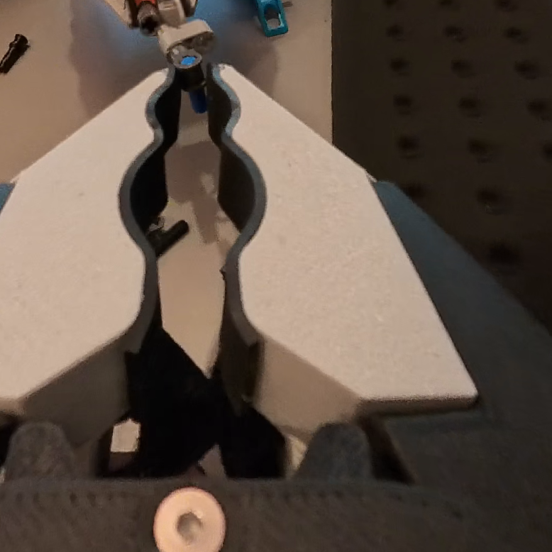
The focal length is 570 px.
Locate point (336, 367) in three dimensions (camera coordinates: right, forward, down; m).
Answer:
(0.006, 0.073, 0.010)

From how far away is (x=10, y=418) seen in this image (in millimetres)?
64

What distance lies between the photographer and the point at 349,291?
0.081 m

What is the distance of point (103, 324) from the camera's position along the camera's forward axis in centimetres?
7.2

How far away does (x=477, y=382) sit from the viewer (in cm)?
7.4

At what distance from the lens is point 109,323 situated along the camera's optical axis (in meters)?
0.073

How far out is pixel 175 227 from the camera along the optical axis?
214 mm

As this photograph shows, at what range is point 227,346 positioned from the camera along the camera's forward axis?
0.083m

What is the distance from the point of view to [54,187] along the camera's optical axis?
89 mm

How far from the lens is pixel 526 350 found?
0.078m
